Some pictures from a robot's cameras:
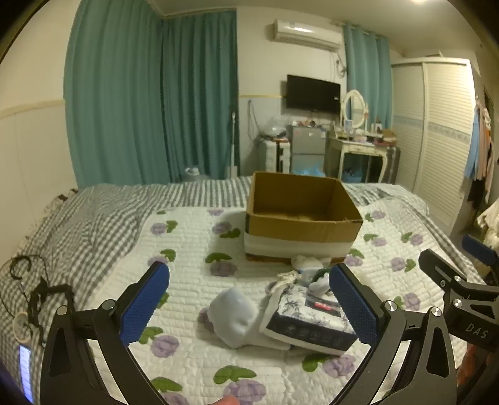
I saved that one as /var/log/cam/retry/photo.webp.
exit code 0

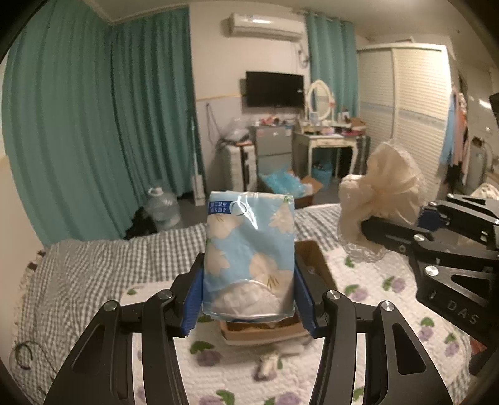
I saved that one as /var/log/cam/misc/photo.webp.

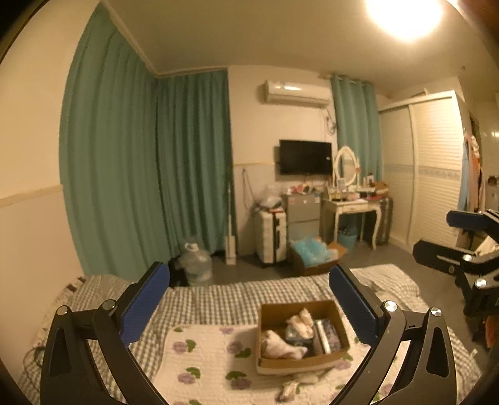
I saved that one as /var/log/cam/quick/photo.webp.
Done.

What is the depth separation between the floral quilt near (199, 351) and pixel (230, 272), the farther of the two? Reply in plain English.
Around 164.1 cm deeper.
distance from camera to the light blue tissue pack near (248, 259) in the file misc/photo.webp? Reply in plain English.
The depth is 9.1 cm.
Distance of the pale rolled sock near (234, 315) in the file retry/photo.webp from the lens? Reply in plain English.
Depth: 22.6 cm.
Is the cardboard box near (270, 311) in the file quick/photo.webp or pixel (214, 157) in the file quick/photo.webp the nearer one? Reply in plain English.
The cardboard box near (270, 311) in the file quick/photo.webp, it seems.
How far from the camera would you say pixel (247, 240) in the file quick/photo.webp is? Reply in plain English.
242.6 cm, roughly.
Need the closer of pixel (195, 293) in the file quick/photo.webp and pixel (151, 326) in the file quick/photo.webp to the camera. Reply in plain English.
Should be pixel (151, 326) in the file quick/photo.webp.
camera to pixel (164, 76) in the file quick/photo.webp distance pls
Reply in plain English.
191.1 cm, roughly.
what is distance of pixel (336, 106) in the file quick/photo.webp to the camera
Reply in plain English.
It's 219.6 cm away.
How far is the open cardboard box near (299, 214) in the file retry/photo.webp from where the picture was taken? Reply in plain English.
About 50.0 cm.
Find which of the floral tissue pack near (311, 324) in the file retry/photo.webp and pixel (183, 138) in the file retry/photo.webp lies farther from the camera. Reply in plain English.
Pixel (183, 138) in the file retry/photo.webp lies farther out.
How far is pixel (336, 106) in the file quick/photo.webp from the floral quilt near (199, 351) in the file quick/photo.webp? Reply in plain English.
Just about 289.8 cm.
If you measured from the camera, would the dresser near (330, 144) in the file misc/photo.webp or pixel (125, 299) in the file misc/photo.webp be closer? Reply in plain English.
Pixel (125, 299) in the file misc/photo.webp sits closer.
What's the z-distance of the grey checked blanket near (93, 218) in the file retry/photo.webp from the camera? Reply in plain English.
Roughly 43.3 cm from the viewpoint.
